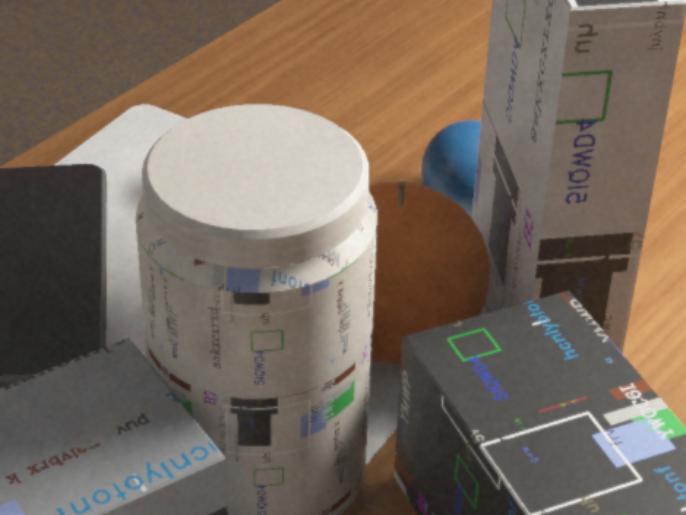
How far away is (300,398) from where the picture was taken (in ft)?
1.566

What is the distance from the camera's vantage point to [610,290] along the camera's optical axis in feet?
1.804

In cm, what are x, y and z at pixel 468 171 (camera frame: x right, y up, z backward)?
(5.4, 3.7, -64.5)

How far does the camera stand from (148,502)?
0.448 metres

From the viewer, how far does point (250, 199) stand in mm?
448

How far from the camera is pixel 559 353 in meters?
0.503

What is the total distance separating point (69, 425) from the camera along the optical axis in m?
0.466

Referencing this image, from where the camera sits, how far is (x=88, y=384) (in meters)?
0.480

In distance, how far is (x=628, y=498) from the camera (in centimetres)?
45.4

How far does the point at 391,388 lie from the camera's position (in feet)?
1.926
